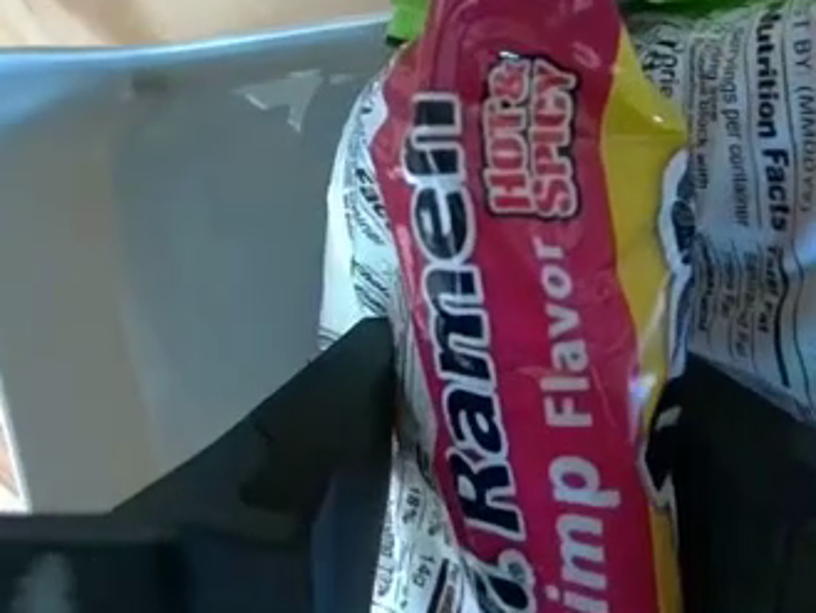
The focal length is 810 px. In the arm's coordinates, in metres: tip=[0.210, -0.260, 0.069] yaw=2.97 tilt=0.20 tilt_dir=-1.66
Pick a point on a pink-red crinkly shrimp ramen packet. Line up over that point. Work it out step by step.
Pink-red crinkly shrimp ramen packet: pixel (519, 264)
Going straight down, the gripper lands at: (508, 360)
Gap right in the image ≈ -0.001 m
Gap up in the image ≈ 0.020 m
Image right, in the arm's axes = (cos(yaw), sin(yaw)) = (cos(2.97), sin(2.97)) = (-0.985, 0.171)
Image up, in the arm's axes = (-sin(yaw), cos(yaw)) = (-0.171, -0.985)
Move = gap right · image right + gap up · image up = -0.001 · (-0.985, 0.171) + 0.020 · (-0.171, -0.985) = (-0.002, -0.020) m
Goal = tip + move = (0.210, -0.260) + (-0.002, -0.020) = (0.208, -0.280) m
Distance to move = √((-0.002)² + (-0.020)²) = 0.02010 m
Lined up already (within 0.02 m)? 0.02010 ≥ 0.02, so no
